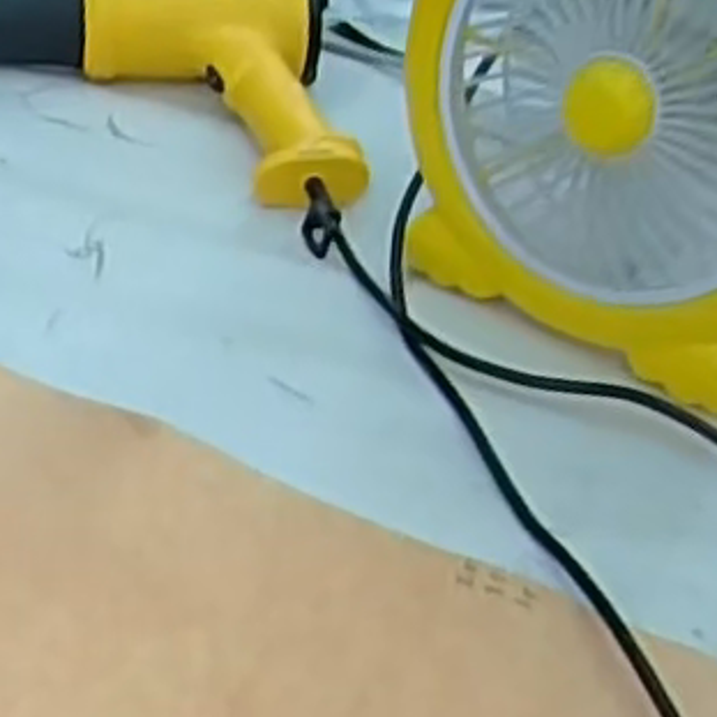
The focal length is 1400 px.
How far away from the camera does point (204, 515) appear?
0.567 m

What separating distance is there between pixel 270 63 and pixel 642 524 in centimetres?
38.1

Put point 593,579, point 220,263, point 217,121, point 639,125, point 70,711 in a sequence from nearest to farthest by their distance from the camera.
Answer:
point 70,711 < point 593,579 < point 639,125 < point 220,263 < point 217,121

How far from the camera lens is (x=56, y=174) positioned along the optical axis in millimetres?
786

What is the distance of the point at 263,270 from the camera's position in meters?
0.724

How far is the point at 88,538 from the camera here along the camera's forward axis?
1.786ft

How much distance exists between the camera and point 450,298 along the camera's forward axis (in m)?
0.733

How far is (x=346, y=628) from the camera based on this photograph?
52.8 cm

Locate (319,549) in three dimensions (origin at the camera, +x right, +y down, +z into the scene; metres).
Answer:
(-0.016, 0.077, 0.561)

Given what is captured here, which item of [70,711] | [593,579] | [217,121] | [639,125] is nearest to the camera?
[70,711]

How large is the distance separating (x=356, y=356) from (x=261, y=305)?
6.0cm

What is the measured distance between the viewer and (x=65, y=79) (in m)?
0.867

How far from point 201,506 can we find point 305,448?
0.070m

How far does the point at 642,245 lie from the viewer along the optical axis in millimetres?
658

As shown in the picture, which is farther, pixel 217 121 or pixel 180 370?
pixel 217 121

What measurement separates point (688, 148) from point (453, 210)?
0.405 feet

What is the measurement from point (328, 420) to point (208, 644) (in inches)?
6.03

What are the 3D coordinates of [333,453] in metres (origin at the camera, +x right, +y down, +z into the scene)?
(-0.011, 0.042, 0.623)

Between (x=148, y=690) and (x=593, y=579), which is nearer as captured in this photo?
(x=148, y=690)

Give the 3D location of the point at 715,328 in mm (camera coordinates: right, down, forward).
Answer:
(162, -13, 654)

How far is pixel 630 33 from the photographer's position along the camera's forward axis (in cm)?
63.3

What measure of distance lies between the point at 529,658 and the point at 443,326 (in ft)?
0.795
